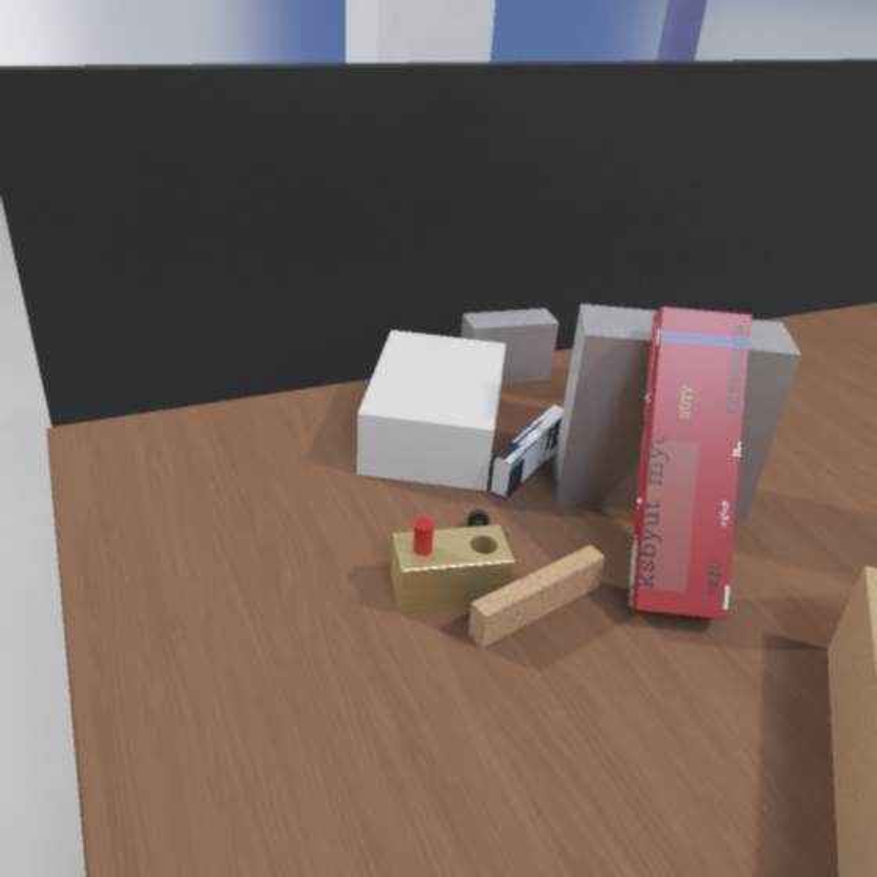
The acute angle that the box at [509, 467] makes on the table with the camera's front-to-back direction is 31 deg.
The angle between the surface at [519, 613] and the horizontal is 90 deg.
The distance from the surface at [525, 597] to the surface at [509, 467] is 12.1 centimetres.
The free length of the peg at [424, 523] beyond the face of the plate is 1.9 centimetres.
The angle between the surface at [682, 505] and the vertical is 36 deg.
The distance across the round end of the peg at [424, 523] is 1.2 centimetres.
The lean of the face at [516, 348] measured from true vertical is 0 deg.
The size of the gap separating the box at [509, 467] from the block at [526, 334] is 9.3 centimetres.
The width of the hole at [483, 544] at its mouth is 1.7 centimetres.
